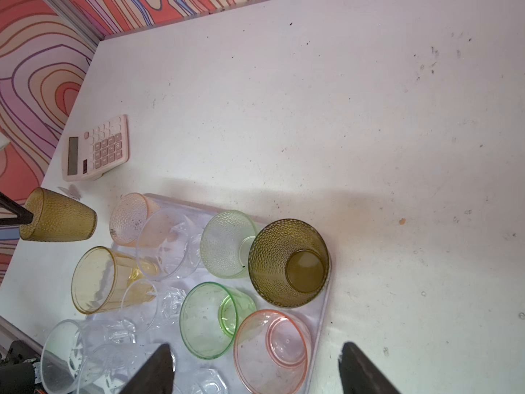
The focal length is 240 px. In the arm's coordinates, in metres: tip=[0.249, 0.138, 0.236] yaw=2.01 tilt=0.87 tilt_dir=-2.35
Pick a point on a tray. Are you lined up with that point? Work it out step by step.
Tray: pixel (311, 312)
Going straight down, the gripper lands at: (321, 323)
Gap right in the picture ~ -0.011 m
Gap up in the picture ~ 0.012 m
Picture right, in the arm's axes = (cos(yaw), sin(yaw)) = (cos(2.01), sin(2.01)) = (-0.425, 0.905)
Picture up, in the arm's axes = (-sin(yaw), cos(yaw)) = (-0.905, -0.425)
Move = gap right * picture right + gap up * picture up = -0.011 * (-0.425, 0.905) + 0.012 * (-0.905, -0.425) = (-0.006, -0.015) m
Target = tip + move = (0.249, 0.138) + (-0.006, -0.015) = (0.243, 0.123) m
Distance to move = sqrt((-0.006)**2 + (-0.015)**2) = 0.016 m
Lined up (within 0.02 m)? 0.016 < 0.02, so yes
